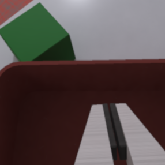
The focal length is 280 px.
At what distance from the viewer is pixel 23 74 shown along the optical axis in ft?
0.732

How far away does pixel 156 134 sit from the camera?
23.5cm

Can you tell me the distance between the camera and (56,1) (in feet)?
0.988

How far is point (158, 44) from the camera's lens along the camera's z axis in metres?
0.269

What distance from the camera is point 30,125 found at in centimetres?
24.9

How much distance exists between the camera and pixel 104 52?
272 mm

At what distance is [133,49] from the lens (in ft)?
0.885

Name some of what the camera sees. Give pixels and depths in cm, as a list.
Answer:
- bin (58, 116): 24.9 cm
- block (37, 37): 23.2 cm

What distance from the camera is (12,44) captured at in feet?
0.761
